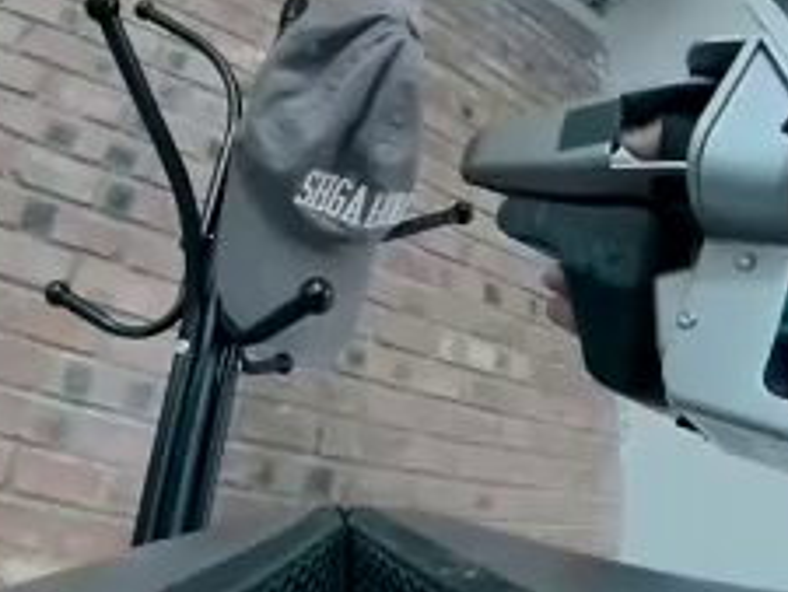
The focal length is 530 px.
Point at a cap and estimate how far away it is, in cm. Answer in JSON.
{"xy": [334, 106], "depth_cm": 31.2}
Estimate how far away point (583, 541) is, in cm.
86.8
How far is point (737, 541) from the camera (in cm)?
74.3
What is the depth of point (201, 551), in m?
0.089
